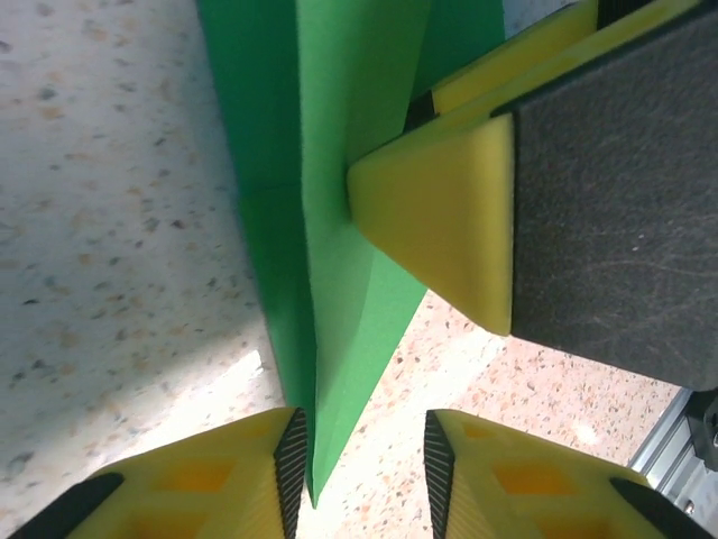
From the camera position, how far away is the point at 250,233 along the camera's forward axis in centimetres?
10.7

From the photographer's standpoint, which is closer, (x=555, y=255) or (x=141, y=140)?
(x=555, y=255)

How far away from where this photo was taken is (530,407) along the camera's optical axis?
0.615 feet

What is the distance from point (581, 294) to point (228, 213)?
0.265 feet

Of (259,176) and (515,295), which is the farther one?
(259,176)

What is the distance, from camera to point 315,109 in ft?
0.276

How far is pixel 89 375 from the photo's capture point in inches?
3.89

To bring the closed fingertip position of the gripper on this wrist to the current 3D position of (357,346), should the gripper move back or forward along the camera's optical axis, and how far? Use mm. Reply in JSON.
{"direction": "forward", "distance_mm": 37}

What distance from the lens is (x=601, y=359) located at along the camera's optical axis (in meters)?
0.070

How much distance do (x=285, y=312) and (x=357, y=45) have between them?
0.064 meters

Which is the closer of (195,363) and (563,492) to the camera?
(563,492)

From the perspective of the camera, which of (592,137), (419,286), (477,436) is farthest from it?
(419,286)

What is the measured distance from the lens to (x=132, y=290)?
0.329ft

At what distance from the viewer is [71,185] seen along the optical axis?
0.091 metres

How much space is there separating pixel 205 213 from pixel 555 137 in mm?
80

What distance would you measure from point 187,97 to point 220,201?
0.025 meters

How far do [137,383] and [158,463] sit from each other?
0.044 m

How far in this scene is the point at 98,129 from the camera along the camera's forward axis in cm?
9.1

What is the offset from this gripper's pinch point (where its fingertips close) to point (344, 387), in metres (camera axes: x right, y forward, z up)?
(-0.005, 0.038, -0.001)

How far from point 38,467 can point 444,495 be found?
90 millimetres

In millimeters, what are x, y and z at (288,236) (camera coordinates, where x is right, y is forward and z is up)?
(-17, 105, 8)

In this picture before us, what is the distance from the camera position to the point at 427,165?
69 millimetres

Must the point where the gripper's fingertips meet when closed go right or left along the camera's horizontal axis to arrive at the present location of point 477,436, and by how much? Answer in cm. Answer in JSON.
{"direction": "right", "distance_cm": 1.9}

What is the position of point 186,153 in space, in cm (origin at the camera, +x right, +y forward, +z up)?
(-4.0, 10.1, 2.7)

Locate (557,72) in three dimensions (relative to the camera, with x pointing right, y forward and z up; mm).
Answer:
(27, 60, 27)

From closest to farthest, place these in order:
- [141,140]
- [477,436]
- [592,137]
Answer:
[592,137] → [477,436] → [141,140]

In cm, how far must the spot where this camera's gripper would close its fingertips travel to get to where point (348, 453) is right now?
5.5
